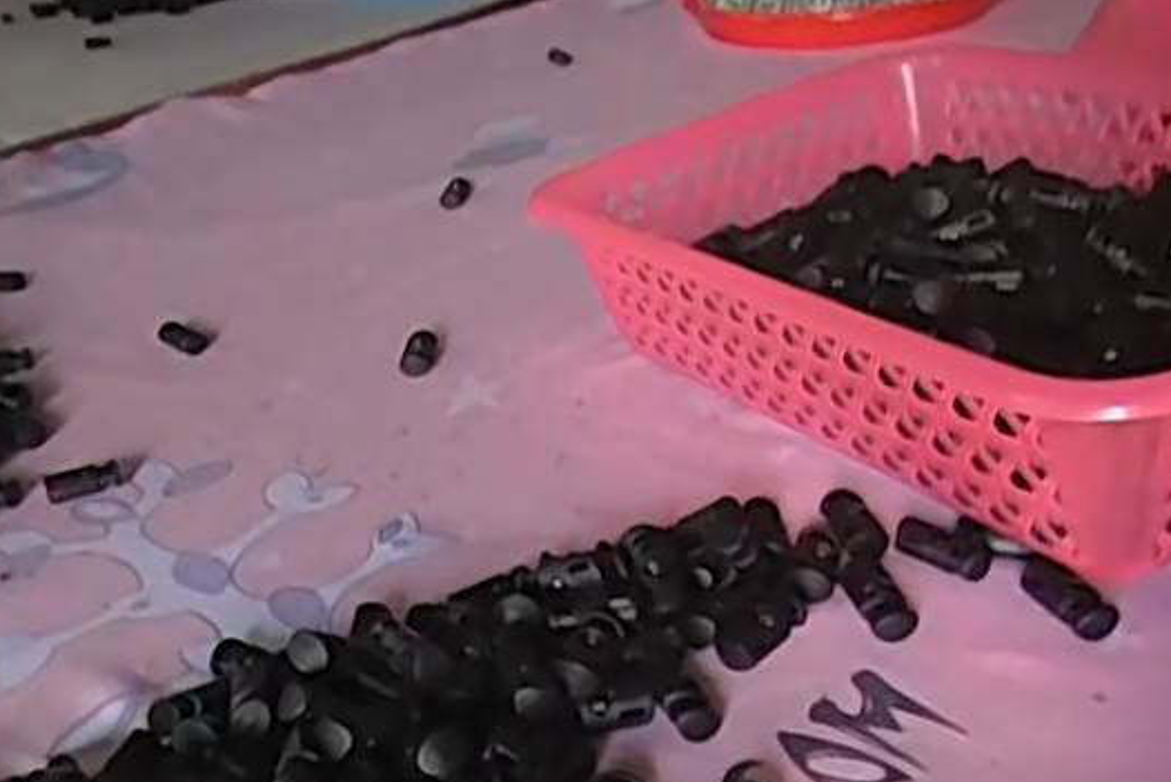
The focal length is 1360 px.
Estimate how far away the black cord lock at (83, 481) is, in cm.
51.8
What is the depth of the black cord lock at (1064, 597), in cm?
37.8
